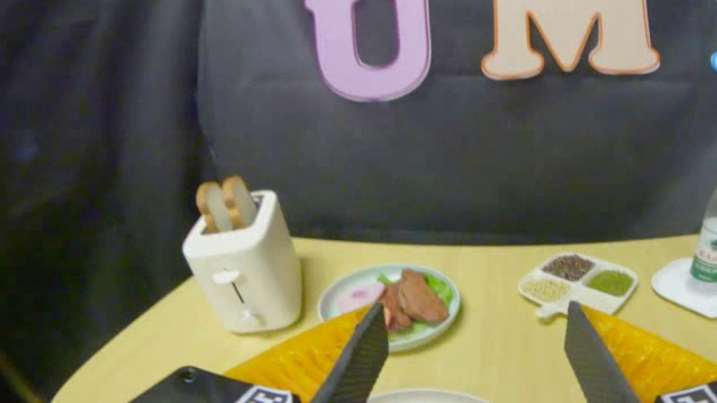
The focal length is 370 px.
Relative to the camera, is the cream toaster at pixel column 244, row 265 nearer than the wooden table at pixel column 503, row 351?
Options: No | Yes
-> No
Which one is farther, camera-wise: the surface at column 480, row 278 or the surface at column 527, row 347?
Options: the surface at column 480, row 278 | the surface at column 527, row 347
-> the surface at column 480, row 278
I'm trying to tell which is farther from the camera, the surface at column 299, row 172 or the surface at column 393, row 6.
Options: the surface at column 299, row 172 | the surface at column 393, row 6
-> the surface at column 299, row 172
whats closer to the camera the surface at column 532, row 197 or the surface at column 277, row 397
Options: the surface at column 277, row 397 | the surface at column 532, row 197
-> the surface at column 277, row 397
